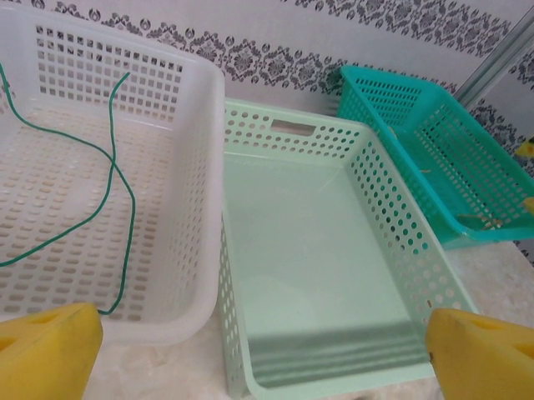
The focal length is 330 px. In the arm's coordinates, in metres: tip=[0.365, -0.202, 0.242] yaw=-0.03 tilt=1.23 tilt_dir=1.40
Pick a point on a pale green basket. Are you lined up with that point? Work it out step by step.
Pale green basket: pixel (336, 274)
Going straight down, the gripper lands: below the picture
Error right in the picture ~ 0.176 m
Error up in the picture ~ 0.169 m
Picture right, in the arm's axes = (cos(yaw), sin(yaw)) = (cos(-0.03), sin(-0.03)) = (1.000, -0.030)
Picture up, in the arm's axes = (-sin(yaw), cos(yaw)) = (0.030, 1.000)
Move = error right * picture right + error up * picture up = 0.176 * (1.000, -0.030) + 0.169 * (0.030, 1.000) = (0.181, 0.164) m
Target = tip + move = (0.365, -0.202) + (0.181, 0.164) = (0.546, -0.038) m
Distance to move = sqrt(0.181**2 + 0.164**2) = 0.244 m
Lined up (within 0.02 m)? 0.244 >= 0.02, so no
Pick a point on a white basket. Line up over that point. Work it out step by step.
White basket: pixel (63, 62)
Going straight down, the gripper lands: below the picture
Error right in the picture ~ -0.197 m
Error up in the picture ~ 0.350 m
Picture right, in the arm's axes = (cos(yaw), sin(yaw)) = (cos(-0.03), sin(-0.03)) = (1.000, -0.030)
Picture up, in the arm's axes = (-sin(yaw), cos(yaw)) = (0.030, 1.000)
Move = error right * picture right + error up * picture up = -0.197 * (1.000, -0.030) + 0.350 * (0.030, 1.000) = (-0.186, 0.356) m
Target = tip + move = (0.365, -0.202) + (-0.186, 0.356) = (0.179, 0.154) m
Distance to move = sqrt((-0.186)**2 + 0.356**2) = 0.402 m
Lined up already (within 0.02 m)? 0.402 >= 0.02, so no
